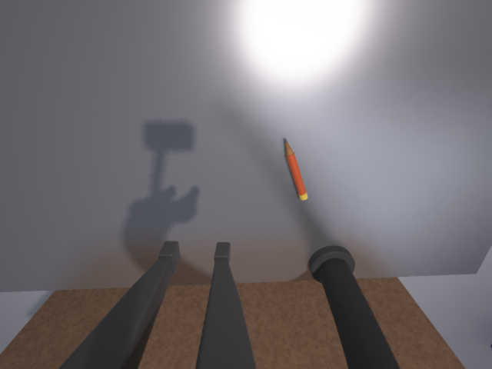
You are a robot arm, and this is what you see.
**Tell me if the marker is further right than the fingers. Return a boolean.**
true

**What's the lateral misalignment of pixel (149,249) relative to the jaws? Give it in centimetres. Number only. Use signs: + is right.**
-16.3

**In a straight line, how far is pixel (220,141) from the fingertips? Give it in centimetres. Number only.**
23.9

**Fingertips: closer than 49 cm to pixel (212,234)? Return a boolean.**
true

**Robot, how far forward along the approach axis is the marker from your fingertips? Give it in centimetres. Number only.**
22.7

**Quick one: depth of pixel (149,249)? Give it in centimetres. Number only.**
47.0

